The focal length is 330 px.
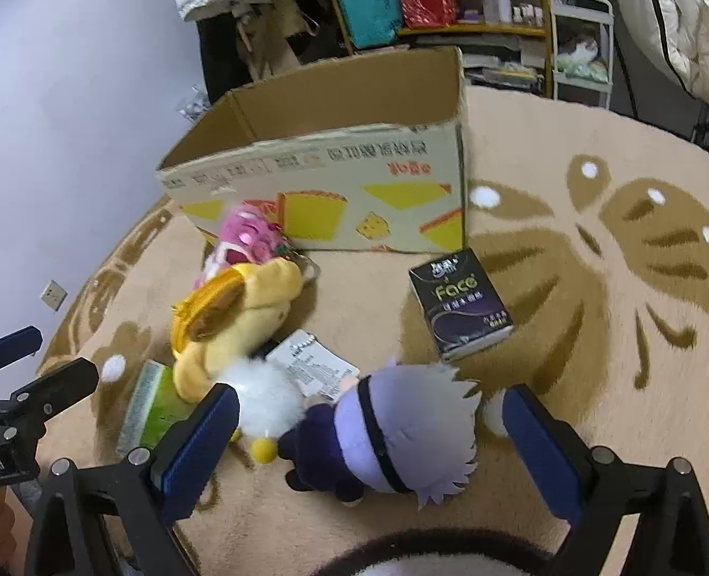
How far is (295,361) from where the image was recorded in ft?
0.66

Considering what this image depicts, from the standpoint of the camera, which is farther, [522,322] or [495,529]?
[522,322]

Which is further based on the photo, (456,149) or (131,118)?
(131,118)

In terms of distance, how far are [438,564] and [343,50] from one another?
1375 mm

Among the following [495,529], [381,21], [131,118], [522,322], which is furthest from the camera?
[131,118]

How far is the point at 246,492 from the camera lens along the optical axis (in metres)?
0.17

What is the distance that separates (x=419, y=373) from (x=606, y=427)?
12.1 cm

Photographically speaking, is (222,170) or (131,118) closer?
(222,170)

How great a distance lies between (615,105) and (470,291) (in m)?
1.31

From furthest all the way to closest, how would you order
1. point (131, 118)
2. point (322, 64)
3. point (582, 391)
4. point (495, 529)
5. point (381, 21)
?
point (131, 118)
point (381, 21)
point (322, 64)
point (582, 391)
point (495, 529)

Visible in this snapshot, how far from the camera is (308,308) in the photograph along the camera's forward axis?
24.5 centimetres

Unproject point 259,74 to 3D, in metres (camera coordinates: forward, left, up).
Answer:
(0.969, 0.356, 0.778)

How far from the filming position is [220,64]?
866 mm

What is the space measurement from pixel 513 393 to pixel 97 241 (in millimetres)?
1344

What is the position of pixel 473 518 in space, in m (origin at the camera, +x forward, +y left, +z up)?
(0.134, -0.062, -0.124)

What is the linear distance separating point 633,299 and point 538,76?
1.01m

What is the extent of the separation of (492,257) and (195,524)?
291mm

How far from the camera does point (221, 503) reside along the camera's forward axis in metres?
0.17

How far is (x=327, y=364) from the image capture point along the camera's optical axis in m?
0.21

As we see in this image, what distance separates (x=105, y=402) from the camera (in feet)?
0.79

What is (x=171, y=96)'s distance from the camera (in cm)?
97.2

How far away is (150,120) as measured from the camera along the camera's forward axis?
951 mm

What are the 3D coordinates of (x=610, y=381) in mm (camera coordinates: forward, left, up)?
(147, -155, -57)
